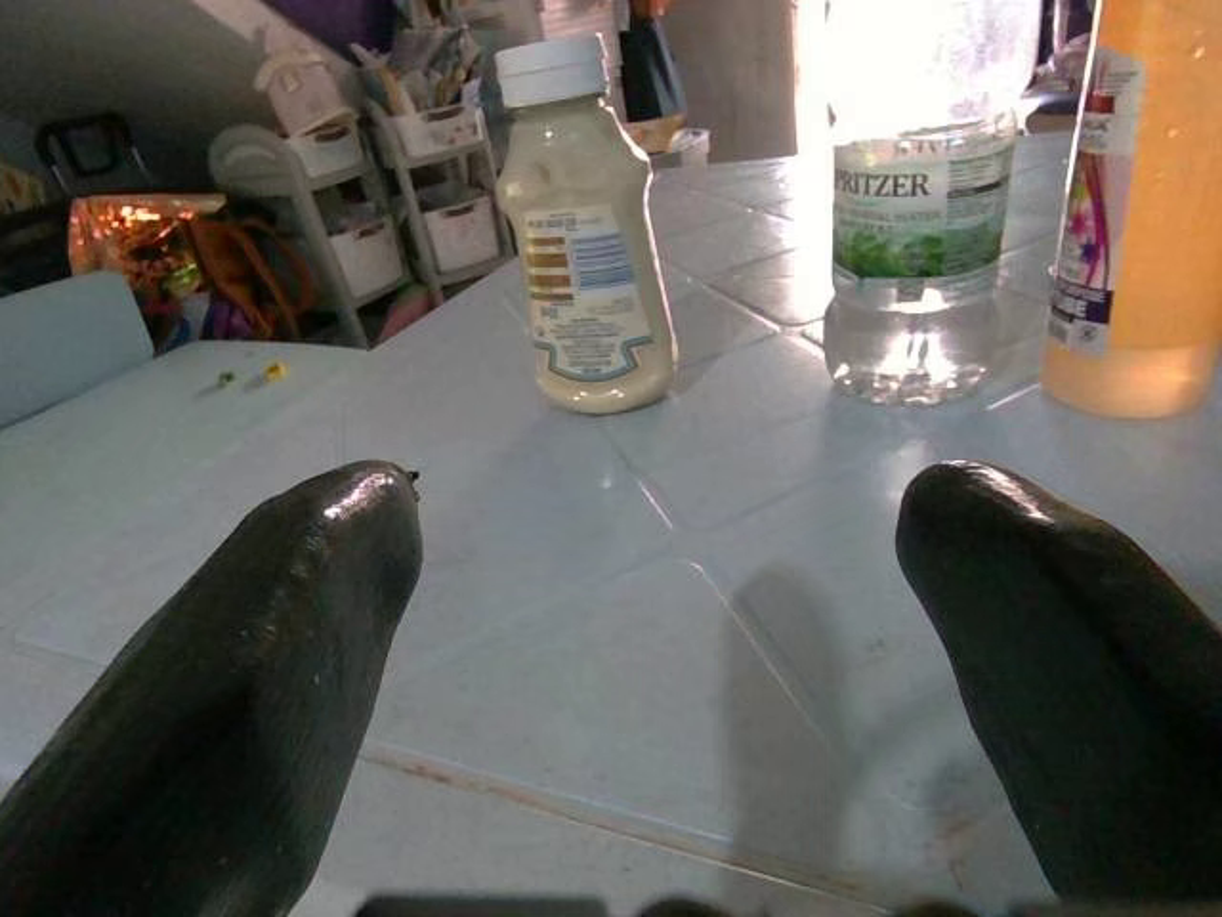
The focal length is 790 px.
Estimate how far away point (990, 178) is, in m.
0.252
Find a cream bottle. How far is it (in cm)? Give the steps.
Position in the image: (583, 230)
Endpoints: (554, 39), (608, 414)
Size in the image = sqrt((608 - 554)^2 + (414 - 39)^2) = 379 px
Real size ≈ 13.8 cm
Distance = focal length * real size / size in the image = 790 * 13.8 / 379 = 28.8 cm
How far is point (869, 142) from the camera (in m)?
0.255
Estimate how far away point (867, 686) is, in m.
0.185
